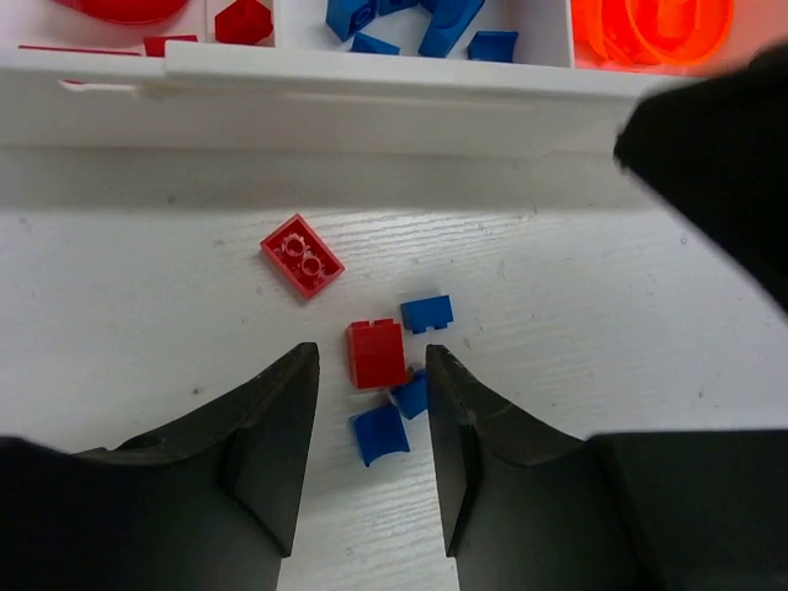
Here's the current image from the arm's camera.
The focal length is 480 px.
**Do the gripper's fingertips sit within 5 cm of the small blue lego near (378, 430), measured in a straight line? Reply YES or NO.**
YES.

**Would a 4 cm forward shift leave the gripper's fingertips beyond the small blue brick near (365, 43)? Reply YES or NO.**
NO.

**To get the small blue lego near (378, 430) onto the small blue brick near (365, 43), is the required image direction down or up?**
Up.

